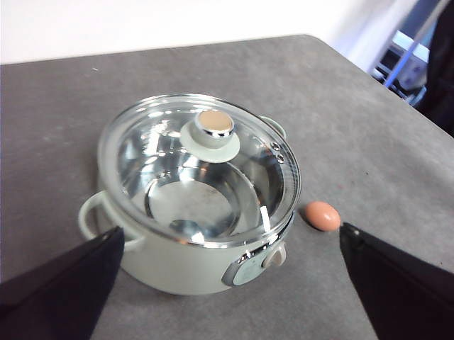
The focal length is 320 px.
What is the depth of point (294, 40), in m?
1.020
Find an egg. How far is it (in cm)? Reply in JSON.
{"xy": [323, 215], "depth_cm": 51.5}
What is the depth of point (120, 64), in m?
0.705
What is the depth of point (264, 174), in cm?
46.3
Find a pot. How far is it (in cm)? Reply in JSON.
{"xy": [191, 248], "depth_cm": 31.1}
